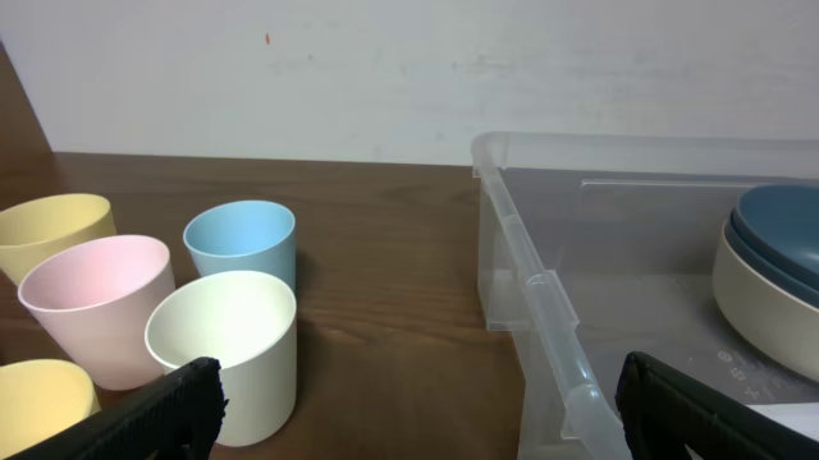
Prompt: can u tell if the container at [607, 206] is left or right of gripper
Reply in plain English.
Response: With respect to the fingers, the container at [607, 206] is located on the right.

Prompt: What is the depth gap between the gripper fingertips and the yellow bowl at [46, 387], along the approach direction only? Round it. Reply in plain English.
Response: The gripper's remaining advance to be level with the yellow bowl at [46, 387] is 7 centimetres.

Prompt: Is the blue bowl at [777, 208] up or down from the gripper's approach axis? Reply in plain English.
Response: In the gripper's frame, the vertical direction toward the blue bowl at [777, 208] is down.

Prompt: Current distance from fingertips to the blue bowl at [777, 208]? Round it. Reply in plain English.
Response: From the end effector fingertips to the blue bowl at [777, 208] it is 39 centimetres.

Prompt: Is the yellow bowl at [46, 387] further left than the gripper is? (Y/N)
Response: Y

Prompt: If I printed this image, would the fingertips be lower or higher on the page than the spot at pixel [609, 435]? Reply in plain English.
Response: The fingertips are higher in the image.

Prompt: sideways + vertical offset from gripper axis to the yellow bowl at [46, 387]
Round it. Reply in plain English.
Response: In the gripper frame, pointing the fingers straight at the yellow bowl at [46, 387] calls for a shift of 18 centimetres left and 8 centimetres down.

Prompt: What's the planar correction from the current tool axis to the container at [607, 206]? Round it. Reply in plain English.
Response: The in-plane displacement from the gripper axis to the container at [607, 206] amounts to 16 centimetres right and 6 centimetres down.

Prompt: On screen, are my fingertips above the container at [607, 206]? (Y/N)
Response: N.

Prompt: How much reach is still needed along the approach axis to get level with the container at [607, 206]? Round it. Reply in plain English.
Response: To be level with the container at [607, 206], the gripper must still advance 25 centimetres.

